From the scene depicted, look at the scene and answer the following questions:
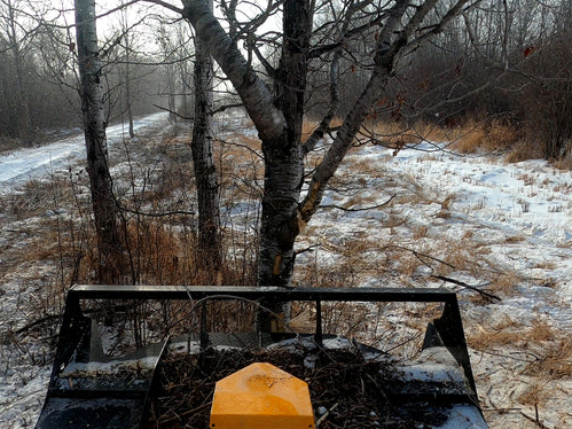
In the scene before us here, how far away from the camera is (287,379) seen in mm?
1745

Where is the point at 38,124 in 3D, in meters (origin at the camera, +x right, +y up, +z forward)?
(-15.43, 5.60, 29.11)

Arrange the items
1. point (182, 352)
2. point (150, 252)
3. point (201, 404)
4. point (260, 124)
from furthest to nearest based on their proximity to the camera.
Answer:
point (150, 252) → point (260, 124) → point (182, 352) → point (201, 404)

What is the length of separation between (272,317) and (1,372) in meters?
2.27

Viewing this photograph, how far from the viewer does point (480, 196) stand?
33.0 ft

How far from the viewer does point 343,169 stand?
562 inches

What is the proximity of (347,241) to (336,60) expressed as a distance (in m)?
4.65

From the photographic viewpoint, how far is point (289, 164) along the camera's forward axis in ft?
10.1

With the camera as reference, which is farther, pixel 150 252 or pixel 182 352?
pixel 150 252

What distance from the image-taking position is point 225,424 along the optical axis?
5.06 feet

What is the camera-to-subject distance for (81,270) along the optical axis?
549 cm

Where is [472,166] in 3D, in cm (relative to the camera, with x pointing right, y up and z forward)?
(510, 129, 1364)

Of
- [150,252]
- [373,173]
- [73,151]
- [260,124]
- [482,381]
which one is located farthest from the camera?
[73,151]

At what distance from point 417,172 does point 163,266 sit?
9.72 meters

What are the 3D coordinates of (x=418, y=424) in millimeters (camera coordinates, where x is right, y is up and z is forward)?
(543, -866, 1990)

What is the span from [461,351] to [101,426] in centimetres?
173

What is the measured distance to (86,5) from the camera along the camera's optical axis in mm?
5121

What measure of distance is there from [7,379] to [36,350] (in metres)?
0.44

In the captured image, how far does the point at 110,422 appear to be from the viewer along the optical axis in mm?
2007

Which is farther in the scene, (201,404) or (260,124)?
(260,124)

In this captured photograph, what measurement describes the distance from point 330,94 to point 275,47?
51 cm

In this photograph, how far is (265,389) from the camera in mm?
1669

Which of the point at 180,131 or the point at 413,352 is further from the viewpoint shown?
the point at 180,131
